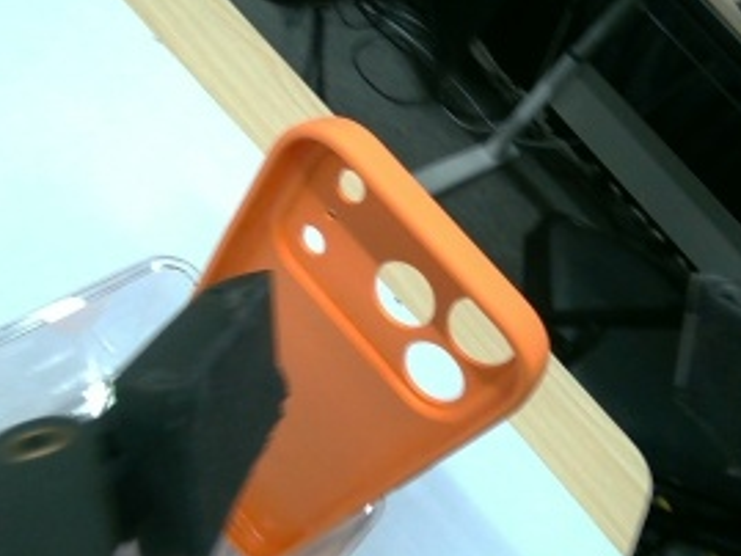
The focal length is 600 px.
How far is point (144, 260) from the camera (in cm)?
25.3
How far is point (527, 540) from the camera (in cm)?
28.2
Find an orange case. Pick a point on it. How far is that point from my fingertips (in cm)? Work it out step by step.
Where the fingertips would meet: at (476, 306), depth ≈ 11.2 cm
Orange case: at (337, 216), depth ≈ 13.5 cm
Forward = object depth − fingertip depth = 13.5 − 11.2 = 2.3 cm
Right of the fingertips ≈ -2.9 cm
Down from the fingertips ≈ -1.9 cm
Straight-line distance = √(forward² + right² + down²) = √(2.3² + (-2.9)² + (-1.9)²) = 4.2 cm
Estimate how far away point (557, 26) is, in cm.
160.2
